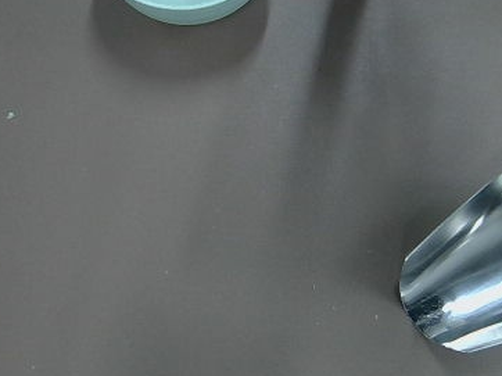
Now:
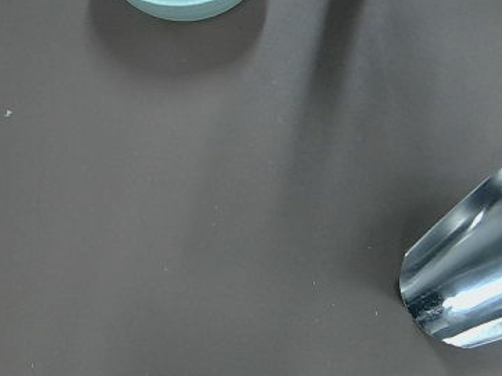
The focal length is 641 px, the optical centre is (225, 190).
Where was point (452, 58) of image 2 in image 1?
[453, 63]
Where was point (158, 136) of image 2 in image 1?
[160, 139]
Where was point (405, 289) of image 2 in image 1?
[405, 293]
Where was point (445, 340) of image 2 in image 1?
[445, 344]
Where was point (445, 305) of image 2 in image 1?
[445, 310]
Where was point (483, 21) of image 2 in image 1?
[484, 26]
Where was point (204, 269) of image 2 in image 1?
[205, 272]
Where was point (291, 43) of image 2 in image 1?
[293, 47]
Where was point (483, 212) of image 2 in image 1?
[483, 217]
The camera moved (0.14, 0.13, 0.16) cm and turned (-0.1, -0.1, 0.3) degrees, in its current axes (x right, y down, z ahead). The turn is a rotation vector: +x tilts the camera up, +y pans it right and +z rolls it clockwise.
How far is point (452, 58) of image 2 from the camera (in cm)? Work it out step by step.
Same point in image 1: (453, 63)
Lens distortion: small
Corrected for the turn = (453, 63) rotated by (0.1, 0.1, -0.3) degrees = (454, 61)
Parallax in y = 61 − 58 = 3 px, too small to triangulate
Depth ≈ 46.2 cm
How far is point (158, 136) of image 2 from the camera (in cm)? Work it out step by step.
Same point in image 1: (160, 139)
Lens distortion: small
Corrected for the turn = (160, 139) rotated by (0.1, 0.1, -0.3) degrees = (161, 138)
Parallax in x = 161 − 158 = 3 px, too small to triangulate
Depth ≈ 45.9 cm
